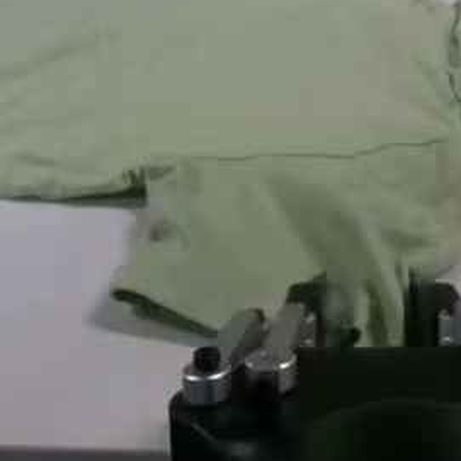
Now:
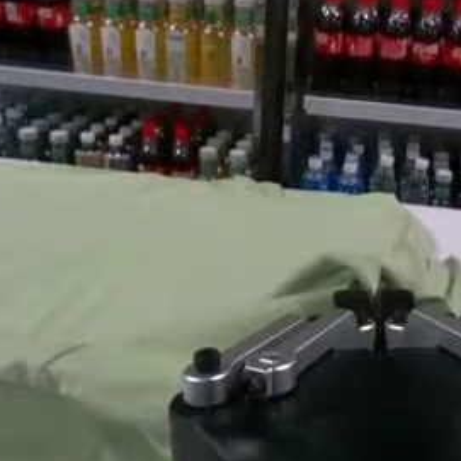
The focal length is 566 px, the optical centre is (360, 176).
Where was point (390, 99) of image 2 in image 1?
out of view
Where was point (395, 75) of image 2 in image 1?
out of view
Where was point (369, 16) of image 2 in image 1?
out of view
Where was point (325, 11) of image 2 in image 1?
out of view
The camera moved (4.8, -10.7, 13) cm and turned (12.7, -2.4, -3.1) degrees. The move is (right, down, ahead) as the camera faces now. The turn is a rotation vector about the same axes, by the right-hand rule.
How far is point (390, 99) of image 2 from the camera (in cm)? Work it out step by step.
In image 1: out of view, so can't triangulate
Depth by eye ≈ 125.2 cm
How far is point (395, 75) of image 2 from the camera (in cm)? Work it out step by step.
In image 1: out of view, so can't triangulate
Depth by eye ≈ 126.0 cm
